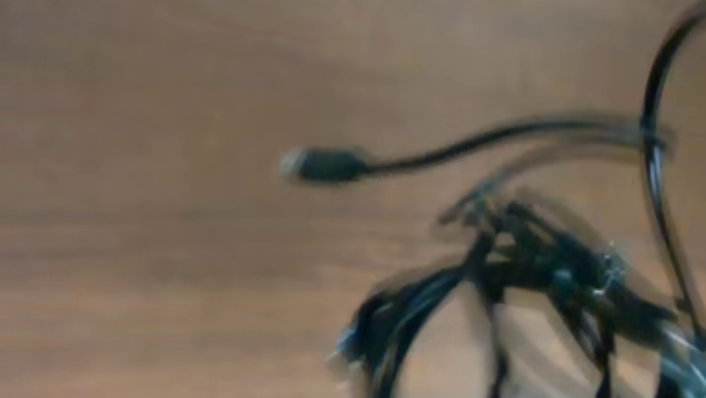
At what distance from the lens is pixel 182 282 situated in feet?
1.27

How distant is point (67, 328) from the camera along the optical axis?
35.9cm

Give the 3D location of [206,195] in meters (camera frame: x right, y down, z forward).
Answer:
(-0.095, -0.002, 0.409)

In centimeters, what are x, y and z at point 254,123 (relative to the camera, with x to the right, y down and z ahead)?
(-6.7, -5.2, 43.6)

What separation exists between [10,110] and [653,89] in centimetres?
57.9

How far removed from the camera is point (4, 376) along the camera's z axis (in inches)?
13.44

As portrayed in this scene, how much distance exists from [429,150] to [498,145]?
0.07 meters

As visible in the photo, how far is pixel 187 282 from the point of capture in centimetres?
39.0

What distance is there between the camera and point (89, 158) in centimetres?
38.9

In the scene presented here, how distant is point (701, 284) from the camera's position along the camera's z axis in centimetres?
57.1

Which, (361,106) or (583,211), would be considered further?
(583,211)

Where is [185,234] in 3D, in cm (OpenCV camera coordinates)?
(-10.5, 2.3, 39.8)

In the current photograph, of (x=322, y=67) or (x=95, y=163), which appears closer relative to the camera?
(x=95, y=163)

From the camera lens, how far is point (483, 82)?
528 mm

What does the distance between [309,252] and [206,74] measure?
14.1 cm

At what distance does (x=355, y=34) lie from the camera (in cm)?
48.9

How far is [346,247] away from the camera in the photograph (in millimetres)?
436

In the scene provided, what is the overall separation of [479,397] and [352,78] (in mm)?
265

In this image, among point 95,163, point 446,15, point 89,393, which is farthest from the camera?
point 446,15

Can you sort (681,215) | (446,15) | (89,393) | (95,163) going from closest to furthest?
(89,393)
(95,163)
(446,15)
(681,215)

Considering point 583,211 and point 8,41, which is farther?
point 583,211

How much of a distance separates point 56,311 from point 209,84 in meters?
0.17

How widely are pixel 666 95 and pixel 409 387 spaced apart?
0.44 m
